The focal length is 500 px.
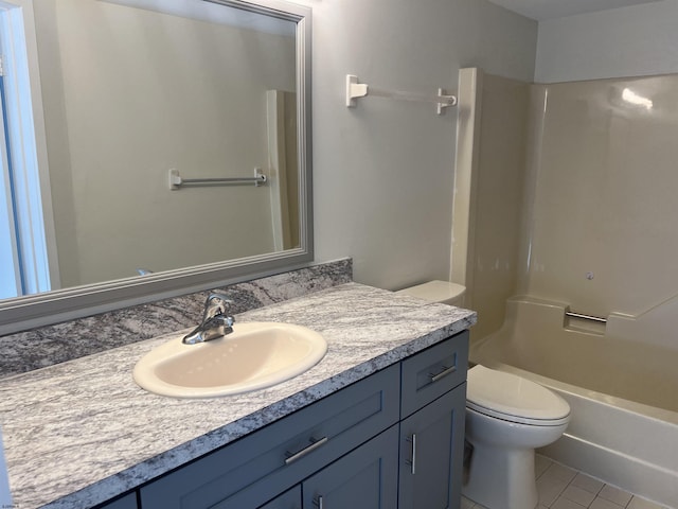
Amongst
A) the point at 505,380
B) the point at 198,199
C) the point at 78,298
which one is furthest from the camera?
the point at 505,380

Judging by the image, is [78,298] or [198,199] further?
[198,199]

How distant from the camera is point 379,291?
6.02 feet

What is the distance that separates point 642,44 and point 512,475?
7.18 feet

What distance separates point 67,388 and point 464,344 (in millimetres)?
1099

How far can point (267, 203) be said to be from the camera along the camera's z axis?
1.66 meters

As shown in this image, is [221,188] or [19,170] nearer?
[19,170]

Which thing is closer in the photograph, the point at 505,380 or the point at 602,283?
the point at 505,380

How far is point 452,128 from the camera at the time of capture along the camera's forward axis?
2395 millimetres

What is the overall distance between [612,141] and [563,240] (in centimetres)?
60

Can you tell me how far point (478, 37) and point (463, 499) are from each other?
6.87ft

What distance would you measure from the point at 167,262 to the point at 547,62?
2.49 m

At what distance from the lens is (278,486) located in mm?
1064

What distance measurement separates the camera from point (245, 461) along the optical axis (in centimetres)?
99

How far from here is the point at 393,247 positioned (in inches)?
85.7

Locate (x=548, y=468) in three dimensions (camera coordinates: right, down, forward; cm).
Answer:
(91, 93, 218)

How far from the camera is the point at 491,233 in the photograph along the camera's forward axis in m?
2.76

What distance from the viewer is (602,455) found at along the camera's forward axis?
209cm

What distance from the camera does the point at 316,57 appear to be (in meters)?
1.72

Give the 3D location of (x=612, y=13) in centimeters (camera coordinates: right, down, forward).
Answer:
(142, -125, 261)

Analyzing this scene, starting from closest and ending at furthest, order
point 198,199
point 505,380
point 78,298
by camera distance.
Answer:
point 78,298, point 198,199, point 505,380

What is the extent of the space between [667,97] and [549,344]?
4.62ft

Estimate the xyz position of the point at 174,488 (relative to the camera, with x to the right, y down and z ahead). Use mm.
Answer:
(-291, 413, 887)
